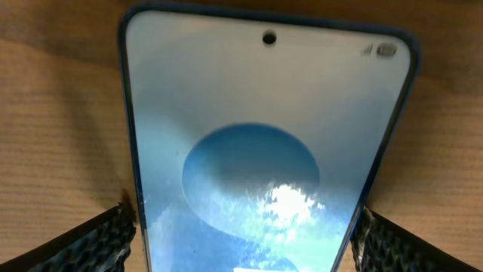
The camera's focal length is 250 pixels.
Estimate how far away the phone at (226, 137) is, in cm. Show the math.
Physical span ≈ 7.8 cm
Edge pixels: (130, 137), (389, 137)
Span in the image = 389 - 130 = 259 px
Depth = focal length · physical span / span in the image = 250 · 7.8 / 259 = 7.5 cm
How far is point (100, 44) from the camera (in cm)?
6.9
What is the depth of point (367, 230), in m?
0.09
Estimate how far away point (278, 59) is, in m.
0.06
